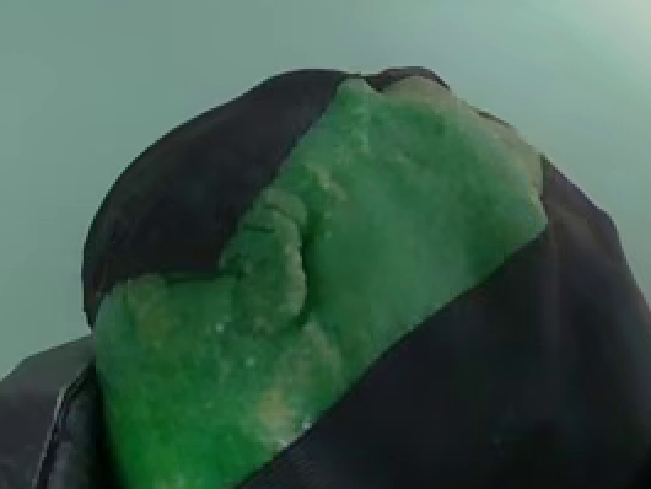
How much distance lies between the spot at [411, 207] and the spot at [477, 330], point to point?
A. 2.1cm
B. 1.0cm
B. 1.0cm
Is the spot at [310, 480] more than 4.7cm from where the picture was taken?
A. Yes
B. No
A. Yes
I'd like to know the distance between the spot at [310, 480] and the spot at [529, 197].
A. 2.6cm
B. 4.4cm
C. 1.6cm
A. 2.6cm
